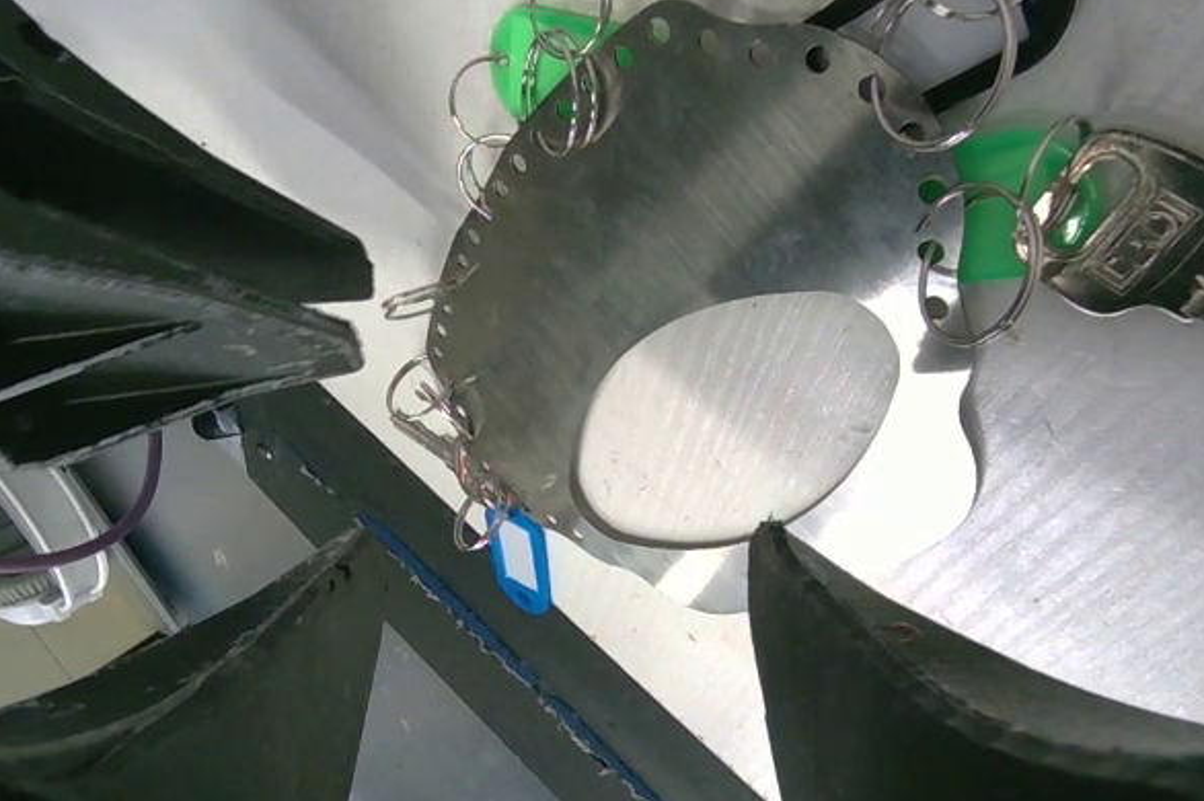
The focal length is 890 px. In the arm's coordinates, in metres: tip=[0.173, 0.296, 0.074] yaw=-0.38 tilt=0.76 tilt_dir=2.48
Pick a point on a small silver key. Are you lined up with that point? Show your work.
Small silver key: pixel (1161, 261)
Where the gripper would land if lowered straight down: (759, 386)
Offset right in the picture ≈ 0.058 m
Offset up in the picture ≈ 0.050 m
Picture right, in the arm's axes = (cos(yaw), sin(yaw)) = (cos(-0.38), sin(-0.38)) = (0.929, -0.371)
Picture up, in the arm's axes = (-sin(yaw), cos(yaw)) = (0.371, 0.929)
Move = offset right × picture right + offset up × picture up = 0.058 × (0.929, -0.371) + 0.050 × (0.371, 0.929) = (0.072, 0.025) m
Goal = tip + move = (0.173, 0.296) + (0.072, 0.025) = (0.245, 0.321) m
Distance to move = √(0.072² + 0.025²) = 0.076 m
Lined up (within 0.02 m)? 0.076 ≥ 0.02, so no
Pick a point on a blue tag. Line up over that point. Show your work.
Blue tag: pixel (518, 541)
Where the gripper would land if lowered straight down: (759, 386)
Offset right in the picture ≈ -0.075 m
Offset up in the picture ≈ -0.096 m
Picture right, in the arm's axes = (cos(yaw), sin(yaw)) = (cos(-0.38), sin(-0.38)) = (0.929, -0.371)
Picture up, in the arm's axes = (-sin(yaw), cos(yaw)) = (0.371, 0.929)
Move = offset right × picture right + offset up × picture up = -0.075 × (0.929, -0.371) + (-0.096) × (0.371, 0.929) = (-0.105, -0.061) m
Goal = tip + move = (0.173, 0.296) + (-0.105, -0.061) = (0.068, 0.235) m
Distance to move = √((-0.105)² + (-0.061)²) = 0.121 m
Lined up before moving (within 0.02 m)? 0.121 ≥ 0.02, so no
